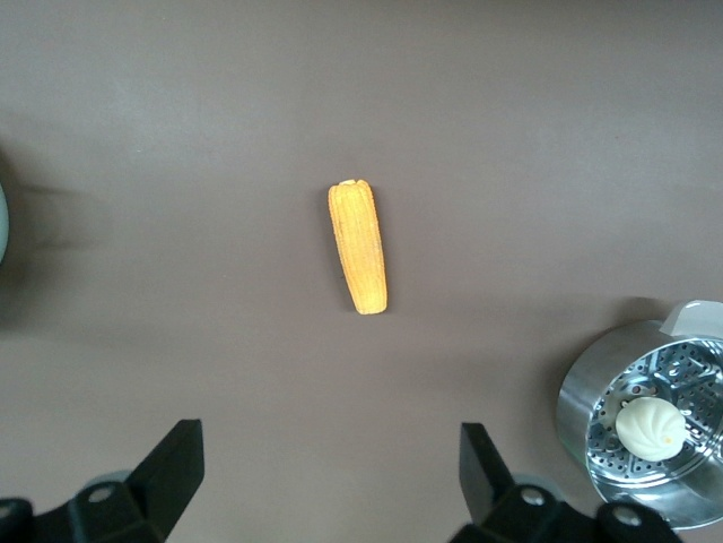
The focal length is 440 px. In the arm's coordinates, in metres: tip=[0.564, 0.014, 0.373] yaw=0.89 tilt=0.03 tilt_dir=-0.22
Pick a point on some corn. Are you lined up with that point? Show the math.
Corn: pixel (353, 212)
Where the gripper would land: (347, 282)
Error right in the image ≈ 0.008 m
Error up in the image ≈ 0.080 m
Image right, in the arm's axes = (cos(yaw), sin(yaw)) = (cos(0.89), sin(0.89)) = (0.629, 0.777)
Image up, in the arm's axes = (-sin(yaw), cos(yaw)) = (-0.777, 0.629)
Move = error right × image right + error up × image up = 0.008 × (0.629, 0.777) + 0.080 × (-0.777, 0.629) = (-0.057, 0.057) m
Goal = tip + move = (0.564, 0.014) + (-0.057, 0.057) = (0.507, 0.071) m
Length of the move = √((-0.057)² + 0.057²) = 0.081 m
Lined up (within 0.02 m)? 0.081 ≥ 0.02, so no
